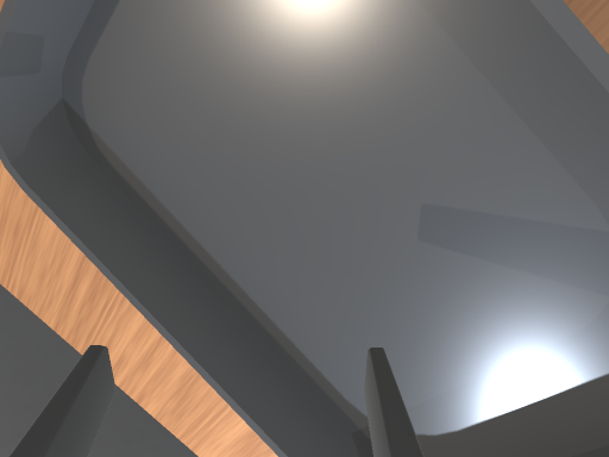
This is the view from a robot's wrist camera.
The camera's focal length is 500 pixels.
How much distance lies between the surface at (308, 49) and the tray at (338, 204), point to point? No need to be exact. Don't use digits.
Seven centimetres
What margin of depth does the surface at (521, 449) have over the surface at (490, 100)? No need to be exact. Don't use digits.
Six centimetres
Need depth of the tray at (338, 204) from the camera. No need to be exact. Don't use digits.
Twenty-two centimetres
